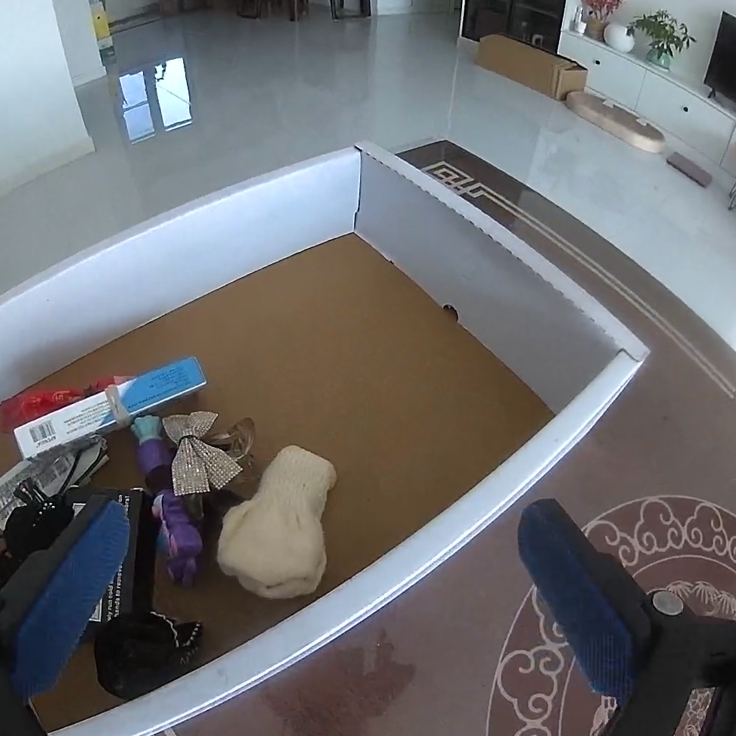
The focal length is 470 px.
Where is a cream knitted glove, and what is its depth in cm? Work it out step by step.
Pixel: (271, 541)
Edge pixels: (226, 515), (321, 526)
Size in pixels = sqrt((321 - 226)^2 + (526 - 515)^2) = 96 px
Real size: about 5.6 cm
Depth = focal length * real size / size in pixels = 470 * 5.6 / 96 = 27.4 cm
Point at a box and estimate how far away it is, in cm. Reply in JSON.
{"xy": [523, 63], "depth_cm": 207.7}
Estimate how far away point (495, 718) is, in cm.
20.7
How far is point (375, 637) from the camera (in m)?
0.245
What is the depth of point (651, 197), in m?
1.509
